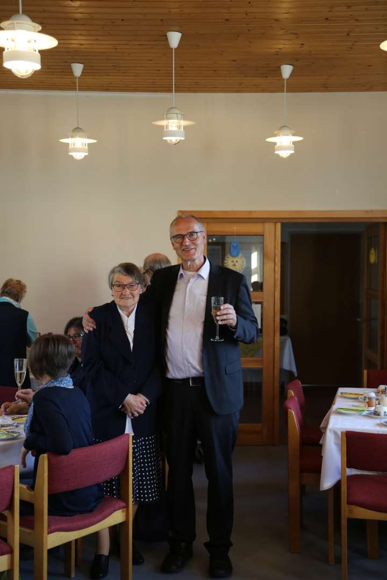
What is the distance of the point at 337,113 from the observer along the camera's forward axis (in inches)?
249

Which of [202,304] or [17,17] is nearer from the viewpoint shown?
[17,17]

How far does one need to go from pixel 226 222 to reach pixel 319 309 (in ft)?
12.3

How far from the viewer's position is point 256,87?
6109 mm

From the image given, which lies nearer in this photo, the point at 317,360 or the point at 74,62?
the point at 74,62

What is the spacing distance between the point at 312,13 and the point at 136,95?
2.46 metres

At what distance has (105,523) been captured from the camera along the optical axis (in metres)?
3.01

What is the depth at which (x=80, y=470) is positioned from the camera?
9.04ft

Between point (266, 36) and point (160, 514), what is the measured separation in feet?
11.2

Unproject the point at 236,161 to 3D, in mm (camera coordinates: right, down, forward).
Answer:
(430, -1279, 6344)

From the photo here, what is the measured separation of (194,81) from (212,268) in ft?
9.65

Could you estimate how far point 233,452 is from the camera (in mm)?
6234

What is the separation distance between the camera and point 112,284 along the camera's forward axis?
355cm

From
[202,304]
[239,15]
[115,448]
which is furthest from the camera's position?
[239,15]

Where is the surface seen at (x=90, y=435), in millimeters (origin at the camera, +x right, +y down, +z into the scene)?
(-488, 692, 3029)

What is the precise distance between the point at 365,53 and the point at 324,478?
3.40 metres

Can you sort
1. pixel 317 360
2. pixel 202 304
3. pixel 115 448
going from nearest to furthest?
pixel 115 448, pixel 202 304, pixel 317 360

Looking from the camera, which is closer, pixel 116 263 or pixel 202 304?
pixel 202 304

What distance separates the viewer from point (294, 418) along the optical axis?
371 cm

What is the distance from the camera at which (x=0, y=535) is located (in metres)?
2.87

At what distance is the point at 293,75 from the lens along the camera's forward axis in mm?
5734

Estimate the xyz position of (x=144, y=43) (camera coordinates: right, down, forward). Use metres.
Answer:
(-0.38, -1.89, 4.89)

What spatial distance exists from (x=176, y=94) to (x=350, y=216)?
2121mm
